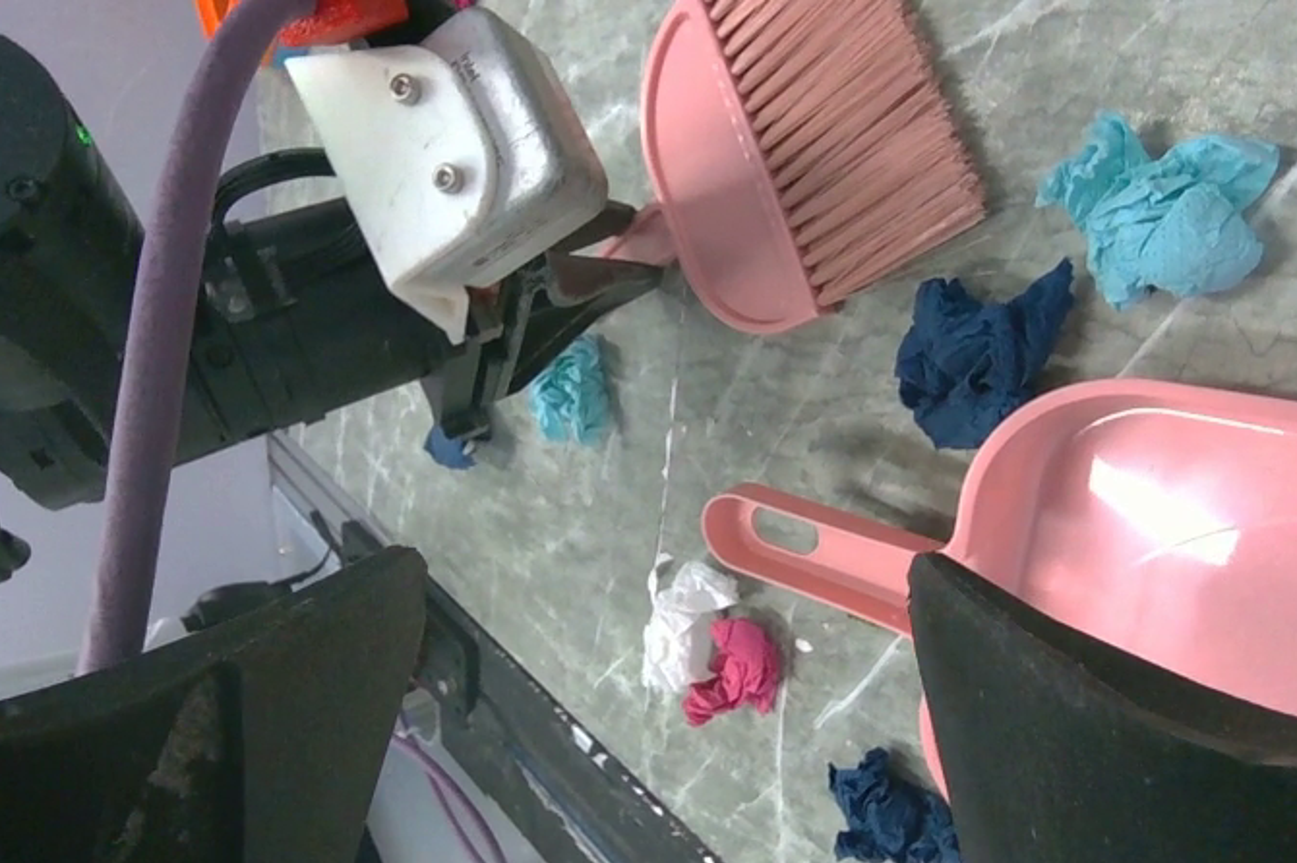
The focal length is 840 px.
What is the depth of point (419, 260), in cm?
17.4
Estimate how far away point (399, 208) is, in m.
0.169
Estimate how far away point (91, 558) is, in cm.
71.7
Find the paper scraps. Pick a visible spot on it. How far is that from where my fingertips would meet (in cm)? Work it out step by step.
Where the fingertips would meet: at (662, 566), depth ≈ 14.9 cm
Paper scraps: at (974, 347), depth ≈ 21.5 cm
Ahead = object depth - fingertip depth = 21.5 - 14.9 = 6.6 cm
Right of the fingertips ≈ 7.7 cm
Down from the fingertips ≈ -4.8 cm
Total distance = √(ahead² + right² + down²) = √(6.6² + 7.7² + (-4.8)²) = 11.2 cm
